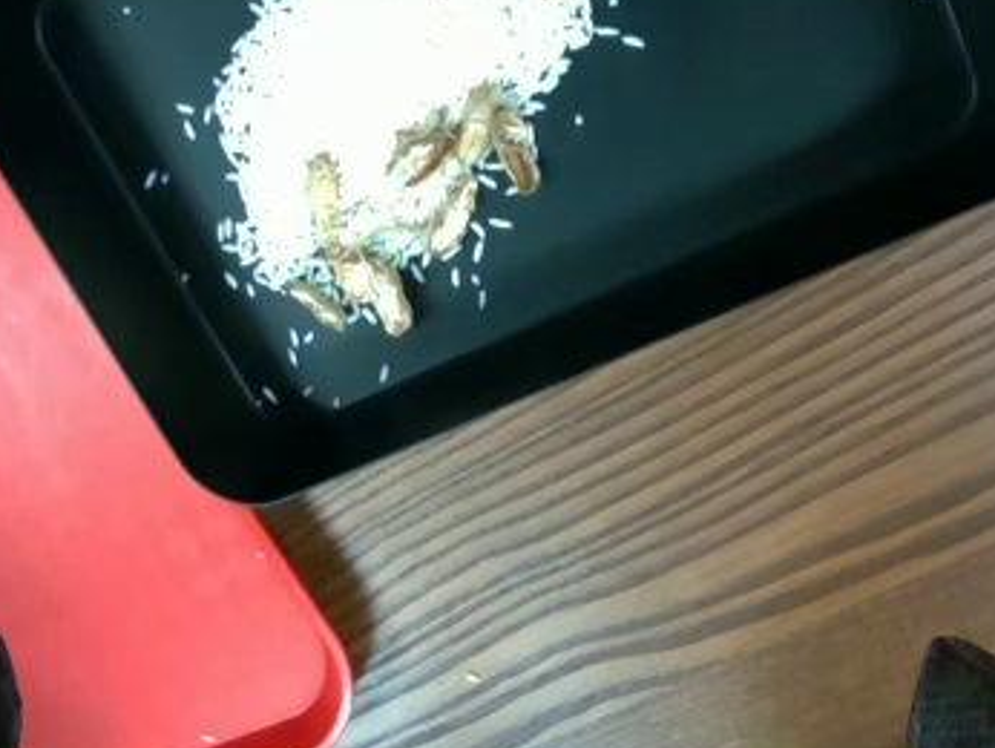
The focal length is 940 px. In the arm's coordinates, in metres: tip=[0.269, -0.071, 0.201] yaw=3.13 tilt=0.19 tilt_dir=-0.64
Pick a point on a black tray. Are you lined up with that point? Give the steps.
Black tray: at (846, 96)
Going straight down, the gripper lands at: (573, 243)
Error right in the image: about 0.075 m
Error up in the image: about 0.047 m
Image right, in the arm's axes = (cos(yaw), sin(yaw)) = (cos(3.13), sin(3.13)) = (-1.000, 0.012)
Image up, in the arm's axes = (-sin(yaw), cos(yaw)) = (-0.012, -1.000)
Move = error right * image right + error up * image up = 0.075 * (-1.000, 0.012) + 0.047 * (-0.012, -1.000) = (-0.076, -0.046) m
Goal = tip + move = (0.269, -0.071) + (-0.076, -0.046) = (0.193, -0.117) m
Distance to move = sqrt((-0.076)^2 + (-0.046)^2) = 0.089 m
Lined up (within 0.02 m)? 0.089 >= 0.02, so no
